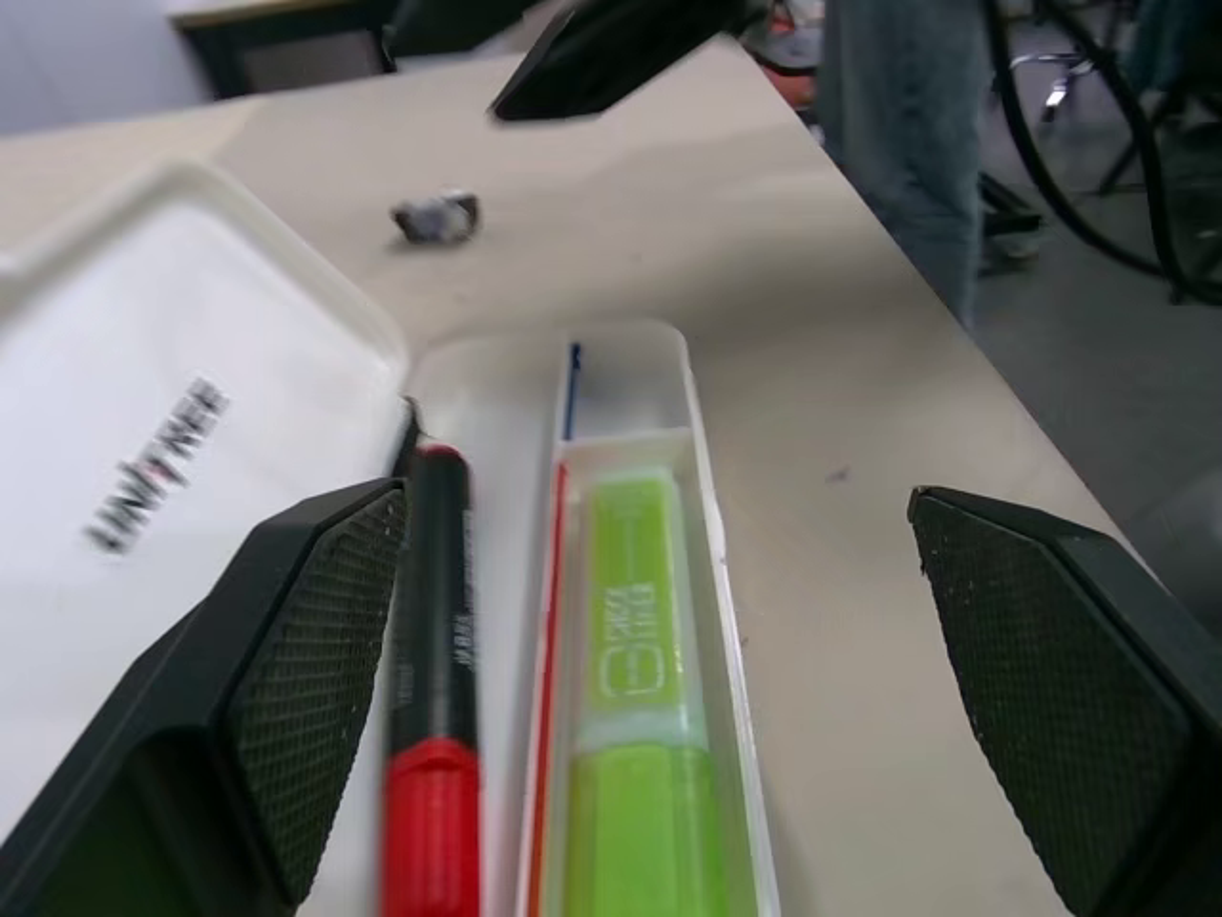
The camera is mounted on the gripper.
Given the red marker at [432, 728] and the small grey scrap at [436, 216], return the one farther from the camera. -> the small grey scrap
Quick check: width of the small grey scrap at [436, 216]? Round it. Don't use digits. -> two centimetres
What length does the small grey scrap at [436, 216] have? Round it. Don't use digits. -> four centimetres
